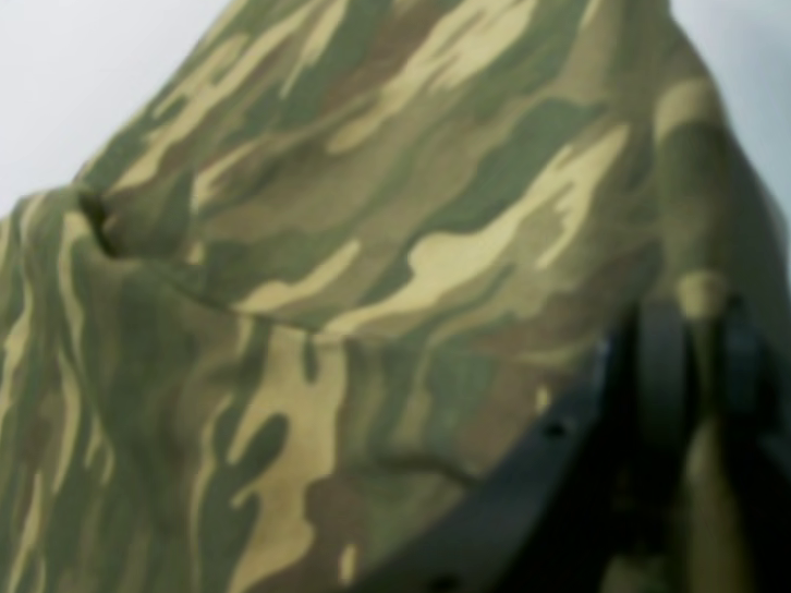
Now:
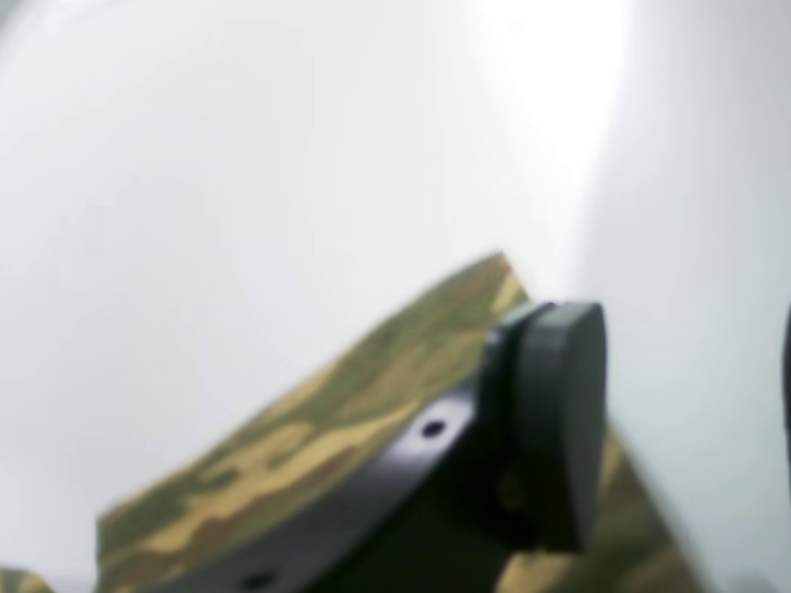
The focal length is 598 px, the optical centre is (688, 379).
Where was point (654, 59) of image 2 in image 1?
out of view
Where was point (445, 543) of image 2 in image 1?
on the gripper
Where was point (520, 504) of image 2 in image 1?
on the gripper
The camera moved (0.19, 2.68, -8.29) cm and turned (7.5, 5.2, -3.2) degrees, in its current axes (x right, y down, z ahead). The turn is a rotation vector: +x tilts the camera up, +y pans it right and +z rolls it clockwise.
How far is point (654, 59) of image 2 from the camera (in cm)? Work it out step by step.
In image 1: out of view, so can't triangulate
Estimated depth ≈ 24.7 cm
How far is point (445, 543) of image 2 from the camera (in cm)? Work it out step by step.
In image 1: it moves with the camera, so can't triangulate
Estimated depth ≈ 7.6 cm
